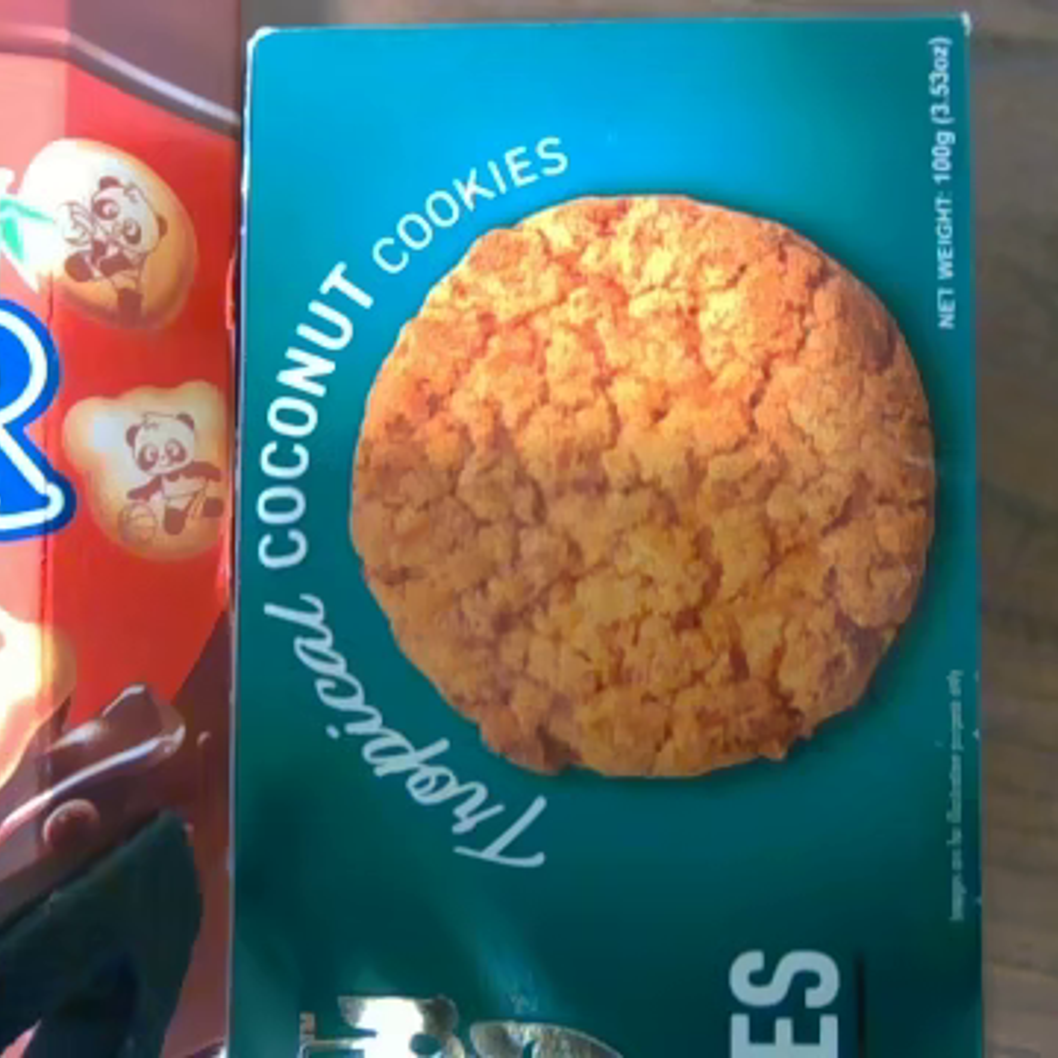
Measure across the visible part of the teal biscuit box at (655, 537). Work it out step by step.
Physical size ≈ 7.6 cm
Opposite edges: (239, 537), (974, 537)
Apparent size = 974 − 239 = 735 px
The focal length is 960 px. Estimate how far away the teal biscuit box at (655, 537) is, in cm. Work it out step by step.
Depth = focal length × physical size ÷ apparent size = 960 × 7.6 ÷ 735 = 9.9 cm
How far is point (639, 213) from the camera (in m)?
0.100
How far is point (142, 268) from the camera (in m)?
0.113
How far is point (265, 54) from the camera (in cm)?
10.6
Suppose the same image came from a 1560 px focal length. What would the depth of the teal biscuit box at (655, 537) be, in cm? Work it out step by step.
Depth = focal length × physical size ÷ apparent size = 1560 × 7.6 ÷ 735 = 16.1 cm
